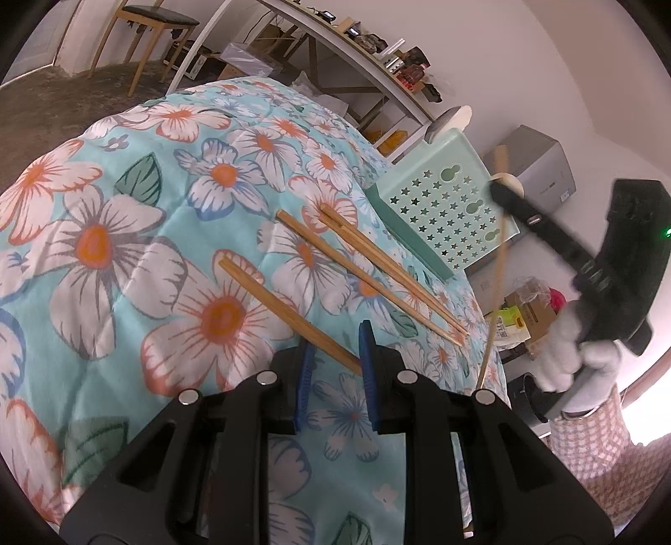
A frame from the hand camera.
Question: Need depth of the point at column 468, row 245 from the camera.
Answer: Looks like 0.323 m.

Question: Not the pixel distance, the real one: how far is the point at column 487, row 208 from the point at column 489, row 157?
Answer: Around 2.327 m, point to point.

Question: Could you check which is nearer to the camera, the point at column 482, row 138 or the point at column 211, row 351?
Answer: That would be the point at column 211, row 351.

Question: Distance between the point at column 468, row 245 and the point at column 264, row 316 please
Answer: Best guess: 0.307 m.

